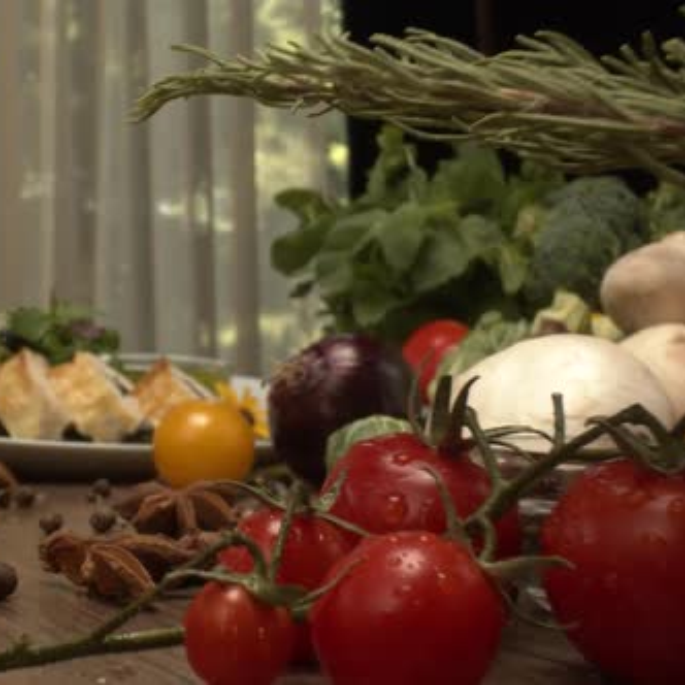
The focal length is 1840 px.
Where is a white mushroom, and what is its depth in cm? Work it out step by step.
Pixel: (566, 376)
Endpoints: (457, 386), (659, 382)
Apparent span = √((659 − 457)² + (386 − 382)²) = 202 px
True span ≈ 5.1 cm
Depth = focal length × true span ÷ apparent span = 1840 × 5.1 ÷ 202 = 46.5 cm
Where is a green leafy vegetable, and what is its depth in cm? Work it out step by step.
Pixel: (415, 242)
Endpoints: (279, 271), (560, 184)
Apparent span = √((560 − 279)² + (271 − 184)²) = 294 px
True span ≈ 12.9 cm
Depth = focal length × true span ÷ apparent span = 1840 × 12.9 ÷ 294 = 80.7 cm
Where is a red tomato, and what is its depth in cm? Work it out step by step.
Pixel: (413, 490)
Endpoints: (331, 471), (518, 514)
Apparent span = √((518 − 331)² + (514 − 471)²) = 192 px
True span ≈ 3.5 cm
Depth = focal length × true span ÷ apparent span = 1840 × 3.5 ÷ 192 = 33.5 cm
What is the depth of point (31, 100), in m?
1.030
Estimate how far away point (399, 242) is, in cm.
77.5
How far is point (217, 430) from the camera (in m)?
0.519
